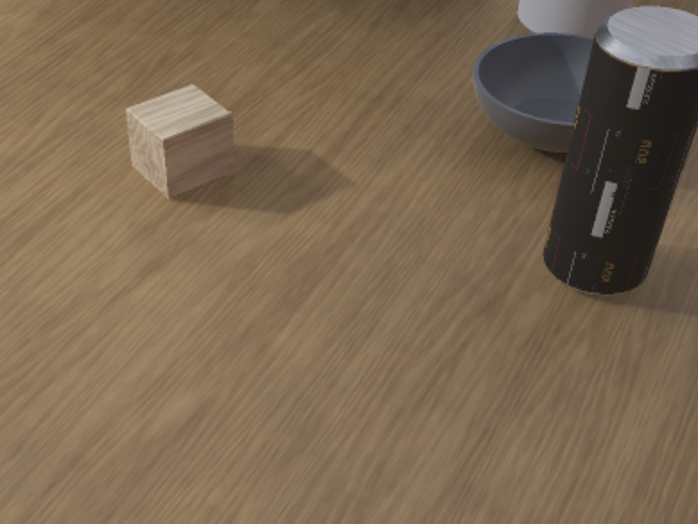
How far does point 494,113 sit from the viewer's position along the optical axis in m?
0.617

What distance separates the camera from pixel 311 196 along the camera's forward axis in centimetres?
59.6

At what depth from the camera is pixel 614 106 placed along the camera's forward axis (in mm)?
472

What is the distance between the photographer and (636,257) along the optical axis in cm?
52.0

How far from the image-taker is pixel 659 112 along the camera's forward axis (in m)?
0.466

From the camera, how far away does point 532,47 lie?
67.8 cm

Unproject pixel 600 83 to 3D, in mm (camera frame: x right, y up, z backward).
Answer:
(109, 77, -473)

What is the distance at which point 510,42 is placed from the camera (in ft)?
2.196

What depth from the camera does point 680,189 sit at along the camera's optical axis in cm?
61.4

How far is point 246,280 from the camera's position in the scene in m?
0.536
